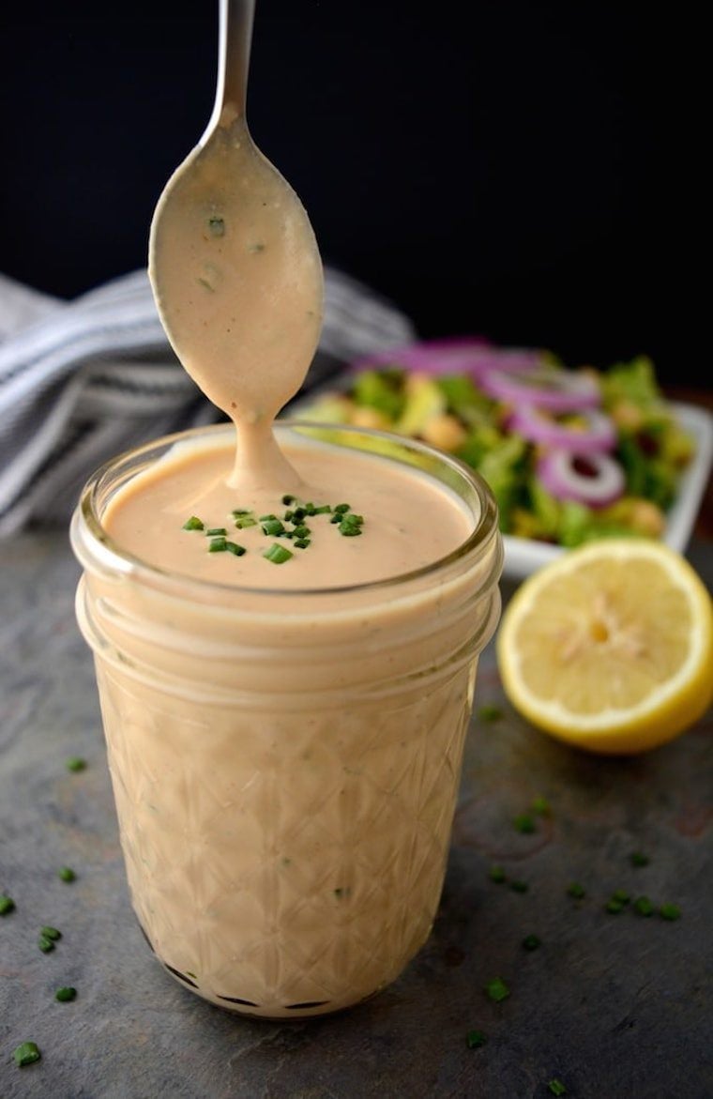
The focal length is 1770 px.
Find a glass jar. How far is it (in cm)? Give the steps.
Position in the image: (287, 747)
Edges: (278, 1015), (295, 426)
Size in pixels = sqrt((295 - 278)**2 + (1015 - 426)**2) = 589 px
Actual size ~ 10.4 cm
Depth = focal length * actual size / size in pixels = 1770 * 10.4 / 589 = 31.3 cm
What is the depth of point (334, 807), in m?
0.311
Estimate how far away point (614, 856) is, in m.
0.375
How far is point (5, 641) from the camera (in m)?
0.429
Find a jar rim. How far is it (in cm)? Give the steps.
Position in the image: (271, 592)
Edges: (74, 516), (495, 513)
Size in pixels = sqrt((495 - 74)**2 + (516 - 513)**2) = 421 px
Actual size ~ 7.5 cm
Depth = focal length * actual size / size in pixels = 1770 * 7.5 / 421 = 31.5 cm
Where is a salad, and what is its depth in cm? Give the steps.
Position in the image: (531, 431)
Edges: (346, 374), (679, 477)
Size in pixels = sqrt((679 - 346)**2 + (477 - 374)**2) = 349 px
Actual size ~ 10.3 cm
Depth = focal length * actual size / size in pixels = 1770 * 10.3 / 349 = 52.2 cm
